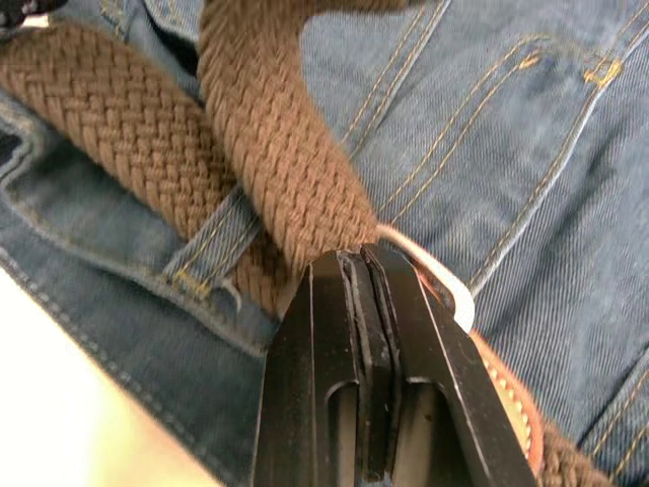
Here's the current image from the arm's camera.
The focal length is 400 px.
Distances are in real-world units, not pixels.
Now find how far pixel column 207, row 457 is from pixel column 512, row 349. Measured in 3D, the distance from pixel column 512, row 349 to pixel column 207, row 457 is 9.7 cm.
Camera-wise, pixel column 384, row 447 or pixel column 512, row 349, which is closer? Depth-wise, of pixel column 384, row 447 and pixel column 512, row 349, the nearer is pixel column 384, row 447.
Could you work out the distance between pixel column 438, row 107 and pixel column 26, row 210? The vector from pixel column 438, row 107 to pixel column 26, row 210 has a length of 15.4 cm.
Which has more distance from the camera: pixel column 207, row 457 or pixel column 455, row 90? Of the two, pixel column 455, row 90 and pixel column 207, row 457, the farther is pixel column 455, row 90.
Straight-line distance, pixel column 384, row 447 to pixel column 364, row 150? The straight-line distance between pixel column 384, row 447 and pixel column 364, row 150 is 11.6 cm.
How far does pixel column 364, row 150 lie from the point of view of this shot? Pixel column 364, row 150 appears at a camera distance of 15.7 cm.
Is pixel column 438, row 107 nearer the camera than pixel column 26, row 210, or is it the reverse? In the depth comparison of pixel column 438, row 107 and pixel column 26, row 210, the closer one is pixel column 26, row 210.
